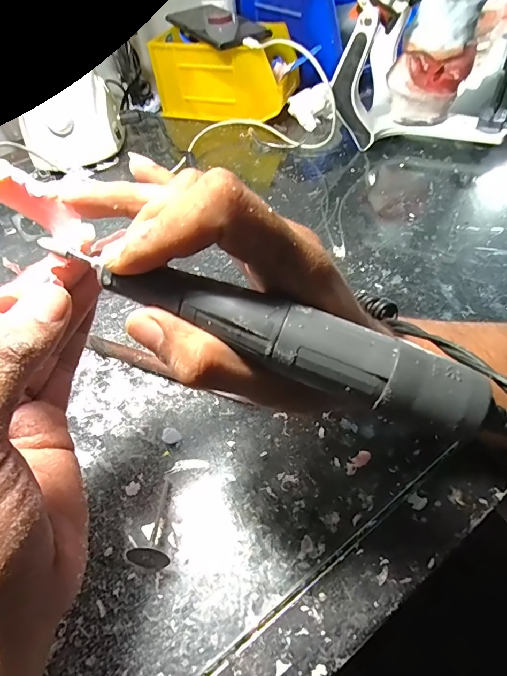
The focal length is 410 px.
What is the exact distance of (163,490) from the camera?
237 mm

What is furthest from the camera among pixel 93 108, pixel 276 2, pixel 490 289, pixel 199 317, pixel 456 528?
pixel 276 2

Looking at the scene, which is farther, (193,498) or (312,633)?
(193,498)

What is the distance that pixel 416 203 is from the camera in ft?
1.338

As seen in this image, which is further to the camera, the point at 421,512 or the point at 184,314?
the point at 421,512

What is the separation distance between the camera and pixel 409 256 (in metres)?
0.358

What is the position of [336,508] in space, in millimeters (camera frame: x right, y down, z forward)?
(45, 93, 227)

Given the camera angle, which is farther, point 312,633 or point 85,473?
point 85,473

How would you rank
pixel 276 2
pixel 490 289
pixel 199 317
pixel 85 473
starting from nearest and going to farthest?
pixel 199 317 < pixel 85 473 < pixel 490 289 < pixel 276 2

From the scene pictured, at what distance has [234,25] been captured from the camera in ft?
2.016

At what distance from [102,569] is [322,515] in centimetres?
11.8

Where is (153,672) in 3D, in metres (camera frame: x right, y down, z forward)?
(-0.044, 0.149, 0.184)

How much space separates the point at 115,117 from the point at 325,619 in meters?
0.548

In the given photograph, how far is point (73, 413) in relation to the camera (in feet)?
0.904

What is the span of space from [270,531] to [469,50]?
0.475 m

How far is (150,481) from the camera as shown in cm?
24.1

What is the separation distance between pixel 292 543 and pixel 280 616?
0.033 meters

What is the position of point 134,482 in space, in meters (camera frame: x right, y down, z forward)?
(-0.069, 0.084, 0.239)

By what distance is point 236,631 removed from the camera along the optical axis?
0.194 meters

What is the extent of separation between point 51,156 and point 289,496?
445 mm

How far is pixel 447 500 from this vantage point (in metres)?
0.226

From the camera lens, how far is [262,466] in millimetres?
244

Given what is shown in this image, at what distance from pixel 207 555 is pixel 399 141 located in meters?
0.480
